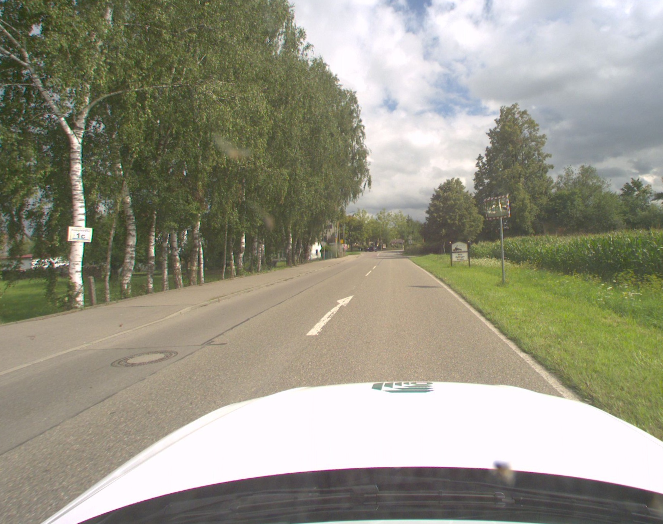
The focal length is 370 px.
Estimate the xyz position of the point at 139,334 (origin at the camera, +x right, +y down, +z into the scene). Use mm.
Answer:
(-3396, 1276, 7653)

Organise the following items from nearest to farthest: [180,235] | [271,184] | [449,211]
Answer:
[180,235] → [271,184] → [449,211]

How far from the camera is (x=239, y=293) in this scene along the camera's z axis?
1304 centimetres

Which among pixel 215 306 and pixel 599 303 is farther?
pixel 215 306

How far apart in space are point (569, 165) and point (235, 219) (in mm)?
59311

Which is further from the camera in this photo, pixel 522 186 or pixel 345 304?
pixel 522 186

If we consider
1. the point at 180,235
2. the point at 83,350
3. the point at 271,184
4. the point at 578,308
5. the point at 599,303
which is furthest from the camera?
the point at 271,184

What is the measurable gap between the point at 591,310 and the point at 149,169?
13242mm

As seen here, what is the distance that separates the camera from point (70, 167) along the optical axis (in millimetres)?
11418

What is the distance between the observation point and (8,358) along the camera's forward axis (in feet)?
20.6

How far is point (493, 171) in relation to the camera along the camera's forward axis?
177 ft

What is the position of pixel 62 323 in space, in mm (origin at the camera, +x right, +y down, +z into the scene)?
(-5350, 1199, 8830)

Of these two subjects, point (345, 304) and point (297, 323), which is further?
point (345, 304)

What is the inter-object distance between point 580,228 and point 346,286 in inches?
1990

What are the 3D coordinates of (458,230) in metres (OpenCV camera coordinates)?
(17.63, -4.28, 48.92)

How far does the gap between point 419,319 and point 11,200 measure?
11.2 metres

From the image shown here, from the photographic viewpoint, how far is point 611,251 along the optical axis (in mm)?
12833

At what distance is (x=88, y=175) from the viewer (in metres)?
11.7

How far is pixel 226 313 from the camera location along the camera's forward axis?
9126mm

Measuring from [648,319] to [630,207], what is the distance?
6059 centimetres

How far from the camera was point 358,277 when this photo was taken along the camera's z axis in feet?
58.6

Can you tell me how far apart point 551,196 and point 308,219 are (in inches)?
1779

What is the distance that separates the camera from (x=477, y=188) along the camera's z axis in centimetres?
5766
